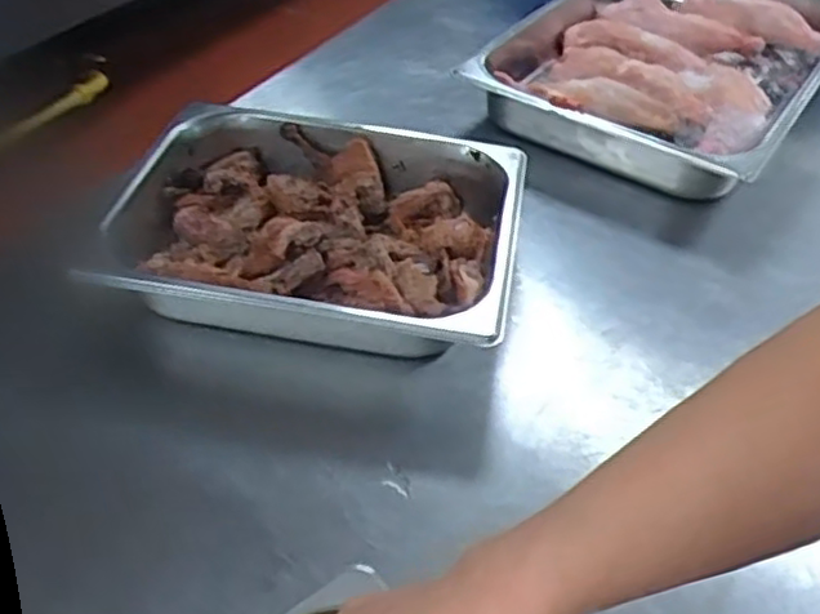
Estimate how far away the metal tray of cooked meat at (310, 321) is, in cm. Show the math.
Edge pixels: (101, 221), (512, 287)
Physical span ≈ 34.9 cm
Span in the image = √((512 - 101)² + (287 - 221)²) = 416 px
Focal length ≈ 840 px
Depth = focal length · physical span / span in the image = 840 · 34.9 / 416 = 70.5 cm
